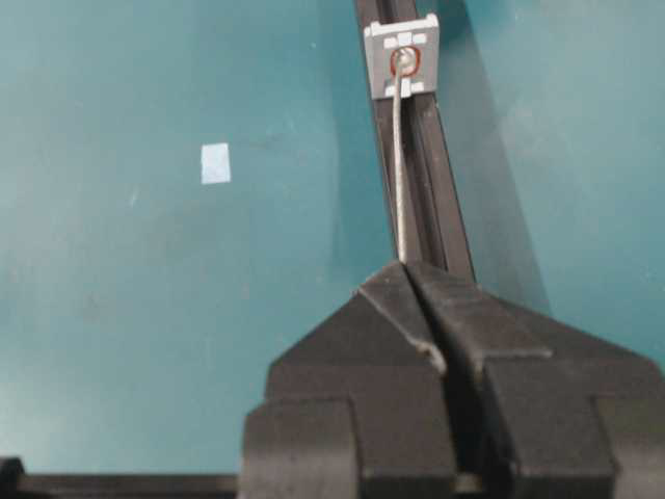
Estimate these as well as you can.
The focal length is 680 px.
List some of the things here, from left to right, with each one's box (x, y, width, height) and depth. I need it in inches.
1. white square sticker: [202, 143, 29, 42], 10.0 in
2. silver metal bracket: [364, 14, 76, 86], 7.5 in

